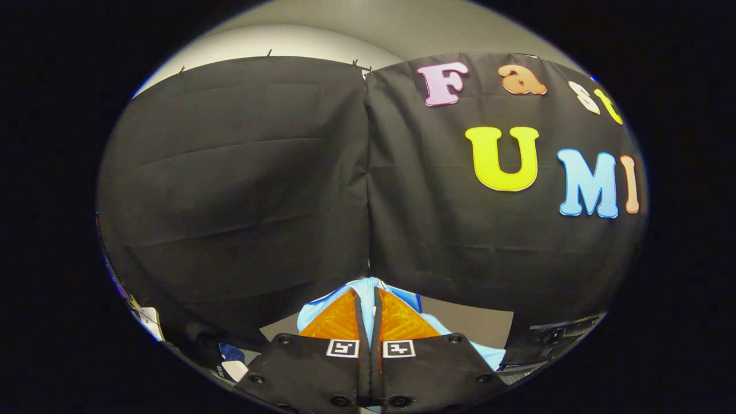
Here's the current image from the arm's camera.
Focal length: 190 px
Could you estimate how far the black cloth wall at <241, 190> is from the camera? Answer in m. 0.559 m
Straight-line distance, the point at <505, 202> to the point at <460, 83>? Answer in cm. 66.9 cm
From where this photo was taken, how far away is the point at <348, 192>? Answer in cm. 85.4 cm
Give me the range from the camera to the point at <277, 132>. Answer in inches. 24.2 in
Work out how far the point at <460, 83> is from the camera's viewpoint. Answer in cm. 60.7 cm
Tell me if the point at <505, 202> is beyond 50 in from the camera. Nope
